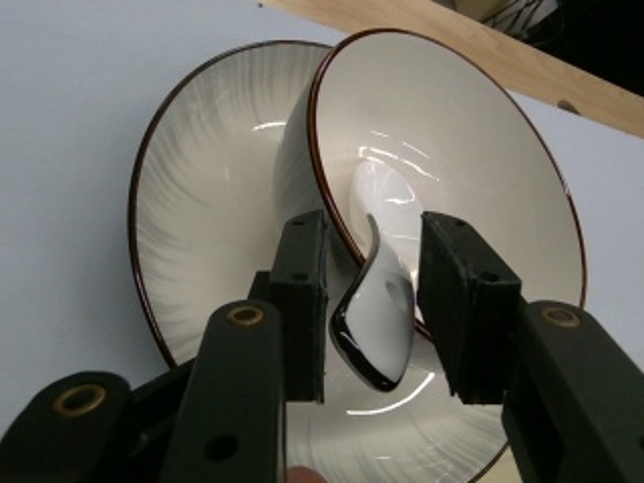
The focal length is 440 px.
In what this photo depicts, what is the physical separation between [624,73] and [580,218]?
1.16 metres

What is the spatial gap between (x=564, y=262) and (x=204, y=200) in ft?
0.43

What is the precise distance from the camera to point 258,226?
17.1cm

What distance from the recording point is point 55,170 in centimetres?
14.9

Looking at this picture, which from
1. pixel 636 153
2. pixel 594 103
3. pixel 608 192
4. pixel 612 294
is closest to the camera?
pixel 612 294

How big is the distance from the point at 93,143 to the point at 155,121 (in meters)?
0.04

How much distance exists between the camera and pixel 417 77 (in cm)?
16.3

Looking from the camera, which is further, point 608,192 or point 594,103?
point 594,103

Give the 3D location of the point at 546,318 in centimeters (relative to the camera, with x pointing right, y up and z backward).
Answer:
(3.6, -1.2, -6.9)

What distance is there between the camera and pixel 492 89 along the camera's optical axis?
169mm

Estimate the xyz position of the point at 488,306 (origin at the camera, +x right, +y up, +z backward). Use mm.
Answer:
(29, -11, -75)

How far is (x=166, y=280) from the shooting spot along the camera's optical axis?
5.29 inches

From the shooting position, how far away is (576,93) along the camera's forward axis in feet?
1.51

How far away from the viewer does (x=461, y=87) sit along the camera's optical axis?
0.17 metres

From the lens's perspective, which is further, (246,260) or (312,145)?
(246,260)

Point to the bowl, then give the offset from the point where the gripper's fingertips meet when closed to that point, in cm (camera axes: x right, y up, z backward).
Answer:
[467,164], offset (4.8, 3.4, -6.7)

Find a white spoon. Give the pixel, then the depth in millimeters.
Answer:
(371,325), 72 millimeters

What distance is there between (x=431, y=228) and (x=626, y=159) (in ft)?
1.37

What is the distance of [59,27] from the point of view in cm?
16.9
